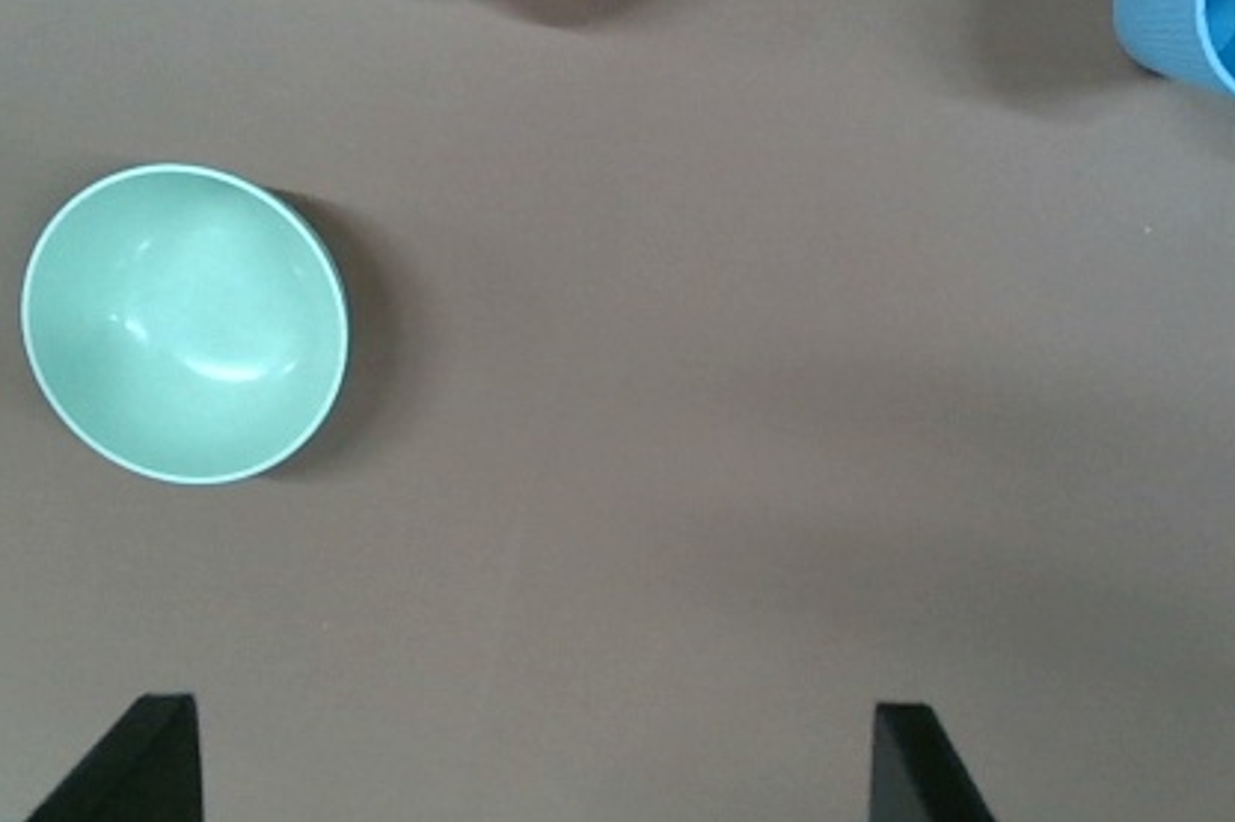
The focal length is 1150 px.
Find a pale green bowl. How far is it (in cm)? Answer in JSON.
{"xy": [182, 298], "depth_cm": 52.1}
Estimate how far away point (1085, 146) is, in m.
0.50
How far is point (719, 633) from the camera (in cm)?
55.4
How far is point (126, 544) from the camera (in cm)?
55.4
